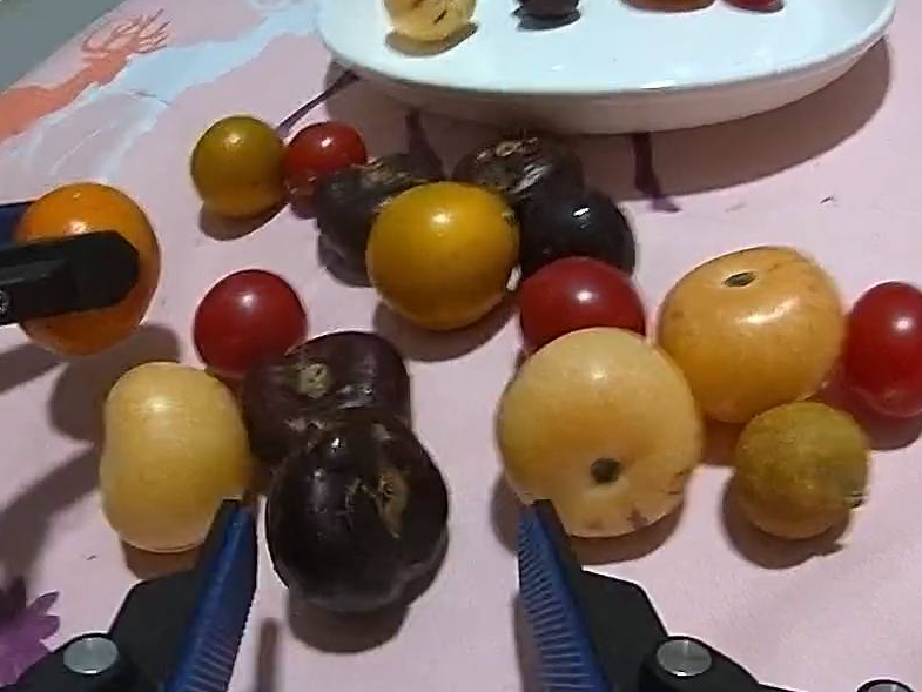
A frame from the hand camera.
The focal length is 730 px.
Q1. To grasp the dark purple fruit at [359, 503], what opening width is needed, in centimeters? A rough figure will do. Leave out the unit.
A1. 4

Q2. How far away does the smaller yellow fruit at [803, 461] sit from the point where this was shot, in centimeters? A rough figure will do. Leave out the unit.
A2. 12

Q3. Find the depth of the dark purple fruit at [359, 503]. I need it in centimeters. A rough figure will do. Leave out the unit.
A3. 12

